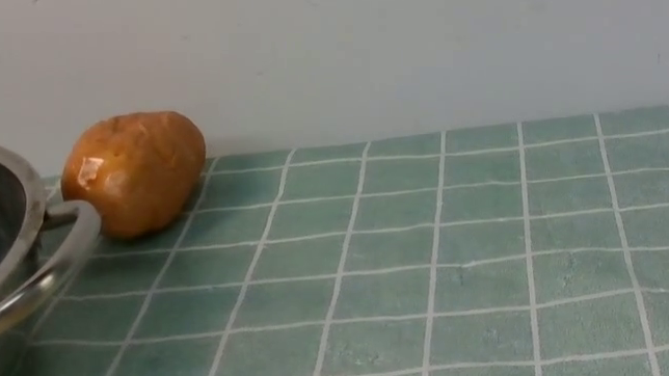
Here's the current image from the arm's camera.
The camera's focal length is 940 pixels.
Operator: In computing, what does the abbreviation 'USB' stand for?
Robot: Universal Serial Bus
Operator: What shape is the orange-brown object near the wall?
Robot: It is a lumpy, rounded oval.
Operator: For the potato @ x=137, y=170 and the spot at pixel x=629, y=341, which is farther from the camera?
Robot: potato @ x=137, y=170
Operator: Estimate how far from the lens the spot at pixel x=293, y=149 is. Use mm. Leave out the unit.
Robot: 576
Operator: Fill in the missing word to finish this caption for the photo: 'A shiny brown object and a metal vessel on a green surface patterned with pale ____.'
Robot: Lines
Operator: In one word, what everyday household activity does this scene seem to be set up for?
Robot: Cooking
